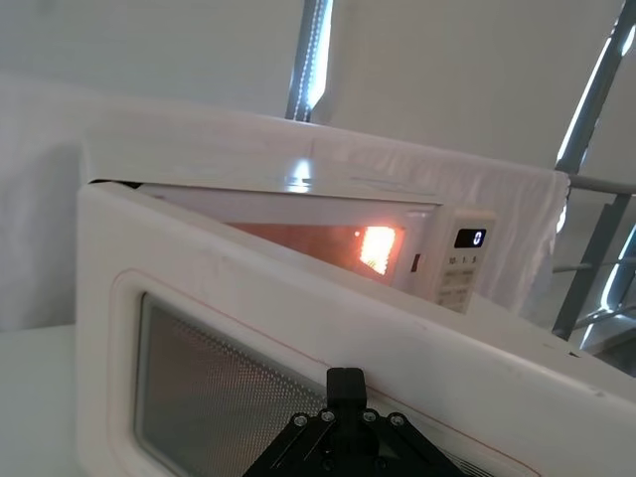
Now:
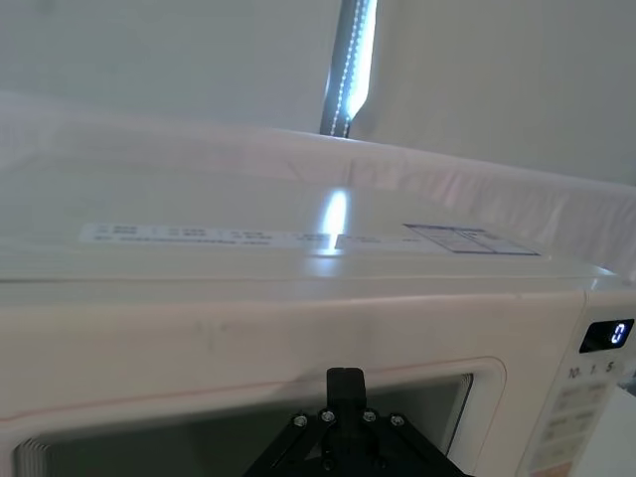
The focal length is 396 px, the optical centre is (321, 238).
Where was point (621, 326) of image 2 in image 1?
[479, 233]
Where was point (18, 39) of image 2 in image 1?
[37, 39]
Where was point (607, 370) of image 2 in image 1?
[473, 261]
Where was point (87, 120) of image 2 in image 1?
[117, 106]
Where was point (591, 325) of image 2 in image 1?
[460, 230]
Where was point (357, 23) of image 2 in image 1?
[314, 29]
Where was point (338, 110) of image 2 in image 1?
[299, 101]
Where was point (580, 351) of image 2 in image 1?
[455, 246]
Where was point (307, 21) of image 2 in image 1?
[273, 27]
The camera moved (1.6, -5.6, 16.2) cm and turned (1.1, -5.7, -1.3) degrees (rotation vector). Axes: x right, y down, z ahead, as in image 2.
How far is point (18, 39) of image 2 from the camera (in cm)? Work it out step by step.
Match in image 1: (37, 39)
Lens distortion: small
Corrected for the turn = (37, 39) rotated by (-1.1, 5.7, 1.3) degrees = (99, 55)
Parallax in x = 99 − 18 = 81 px
Pixels from centre = 99 − 321 = -222 px
Depth = (focal length × move right − pixels from centre × move ahead) / parallax = (396 × 1.6 − (-222) × 16.2) / 81 = (633.6 − (-3596.4)) / 81 = 4230 / 81 = 52.2 cm
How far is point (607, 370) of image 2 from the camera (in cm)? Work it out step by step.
Match in image 1: (473, 261)
Lens distortion: small
Corrected for the turn = (473, 261) rotated by (-1.1, 5.7, 1.3) degrees = (520, 274)
Parallax in y = 274 − 370 = -96 px
Pixels from centre = 274 − 238 = 36 px
Depth = (focal length × move down − pixels from centre × move ahead) / parallax = (396 × (-5.6) − 36 × 16.2) / (-96) = (-2217.6 − 583.2) / (-96) = -2800.8 / (-96) = 29.2 cm
